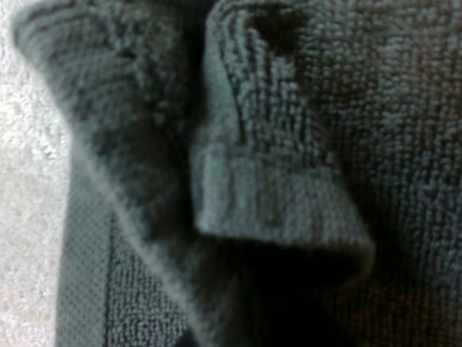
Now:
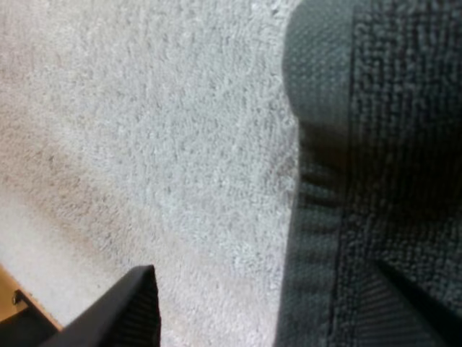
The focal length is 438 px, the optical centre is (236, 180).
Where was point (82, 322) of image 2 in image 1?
on the gripper
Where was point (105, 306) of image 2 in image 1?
on the gripper
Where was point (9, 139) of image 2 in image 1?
out of view
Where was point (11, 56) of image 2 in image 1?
out of view
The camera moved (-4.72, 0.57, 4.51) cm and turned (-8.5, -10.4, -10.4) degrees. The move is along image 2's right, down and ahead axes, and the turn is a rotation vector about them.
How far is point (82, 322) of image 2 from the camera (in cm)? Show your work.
In image 1: it moves with the camera, so can't triangulate
Depth ~ 8.4 cm
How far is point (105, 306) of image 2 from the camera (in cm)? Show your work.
In image 1: it moves with the camera, so can't triangulate
Depth ~ 9.1 cm
